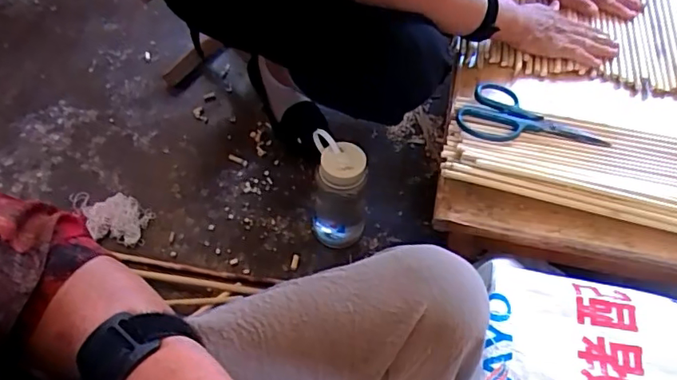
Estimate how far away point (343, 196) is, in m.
0.80
